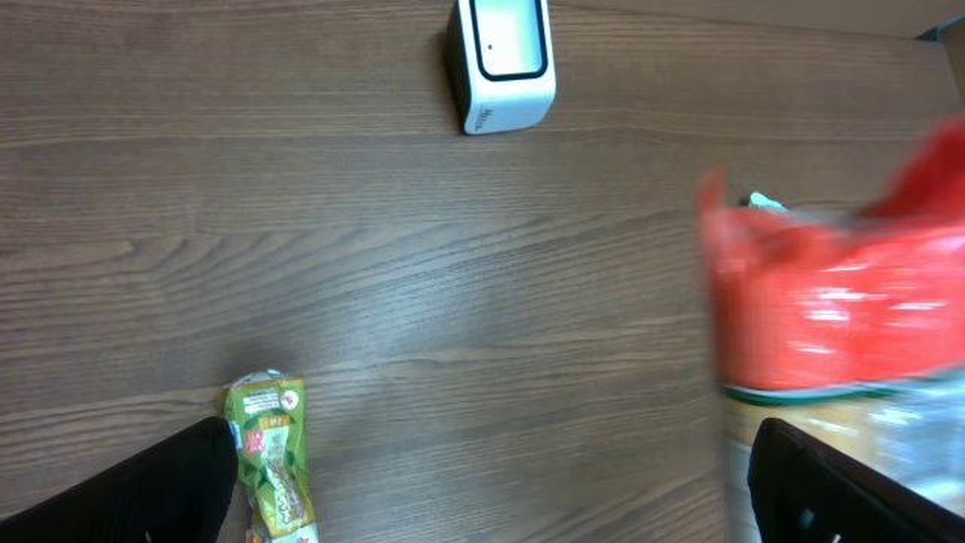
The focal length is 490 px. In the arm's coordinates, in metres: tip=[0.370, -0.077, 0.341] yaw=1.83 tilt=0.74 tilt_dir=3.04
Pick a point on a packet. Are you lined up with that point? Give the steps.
Packet: pixel (263, 400)
Going straight down, the gripper lands at: (354, 398)
Offset right in the picture ~ -0.068 m
Offset up in the picture ~ 0.000 m
Picture right, in the arm's axes = (cos(yaw), sin(yaw)) = (cos(1.83), sin(1.83)) = (-0.256, 0.967)
Picture up, in the arm's axes = (-sin(yaw), cos(yaw)) = (-0.967, -0.256)
Move = offset right * picture right + offset up * picture up = -0.068 * (-0.256, 0.967) + 0.000 * (-0.967, -0.256) = (0.017, -0.066) m
Target = tip + move = (0.370, -0.077) + (0.017, -0.066) = (0.387, -0.143) m
Length of the move = sqrt(0.017**2 + (-0.066)**2) = 0.068 m
Lined up (within 0.02 m)? 0.068 >= 0.02, so no
